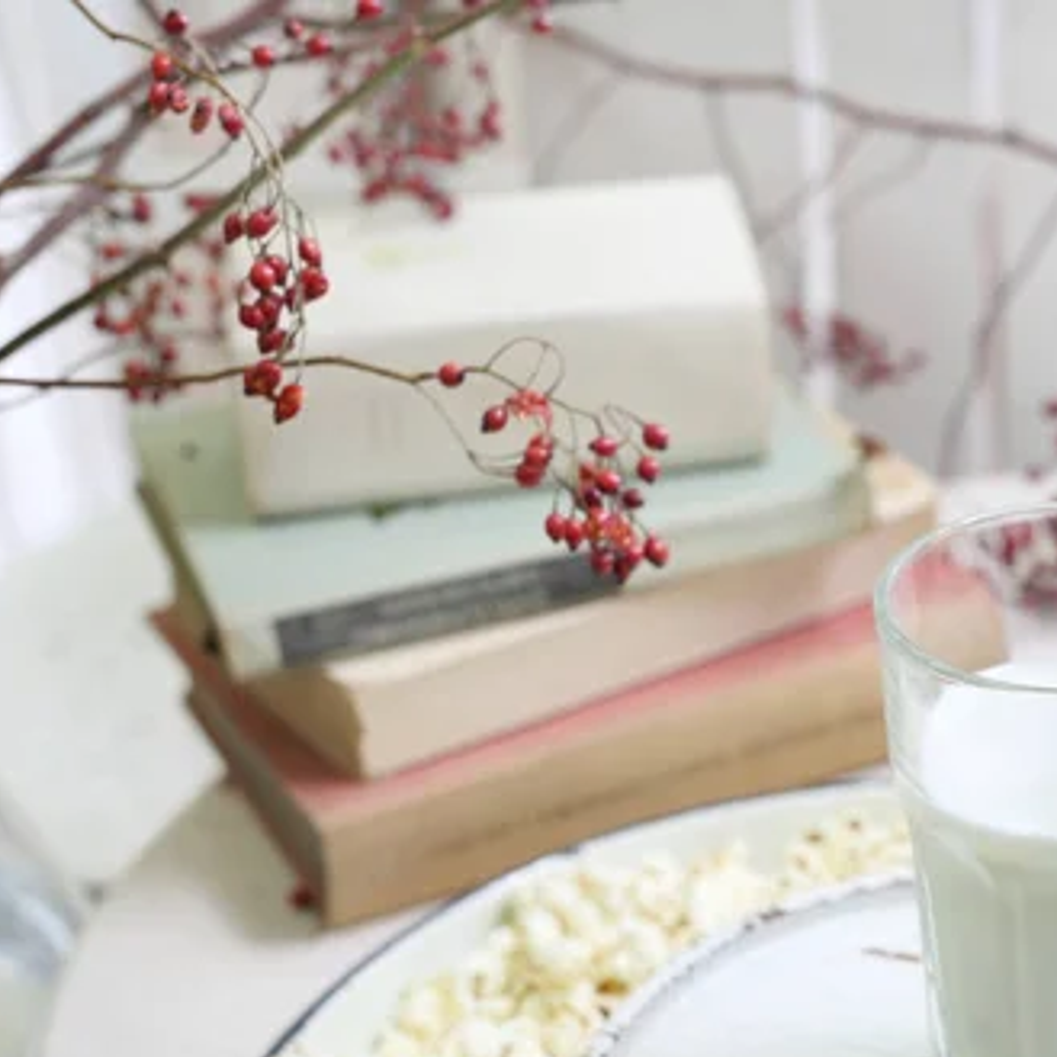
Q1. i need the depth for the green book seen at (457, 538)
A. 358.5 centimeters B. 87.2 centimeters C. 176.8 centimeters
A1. B.

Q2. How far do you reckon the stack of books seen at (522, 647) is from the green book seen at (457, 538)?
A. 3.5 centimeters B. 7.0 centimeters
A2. A.

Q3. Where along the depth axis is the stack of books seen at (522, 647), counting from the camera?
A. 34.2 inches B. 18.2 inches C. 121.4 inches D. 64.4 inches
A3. A.

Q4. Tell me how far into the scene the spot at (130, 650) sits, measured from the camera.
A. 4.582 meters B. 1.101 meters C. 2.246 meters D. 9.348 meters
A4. B.

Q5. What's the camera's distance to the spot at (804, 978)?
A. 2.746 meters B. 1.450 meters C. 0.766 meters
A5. C.

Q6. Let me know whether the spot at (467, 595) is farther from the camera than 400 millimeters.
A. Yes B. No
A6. A.

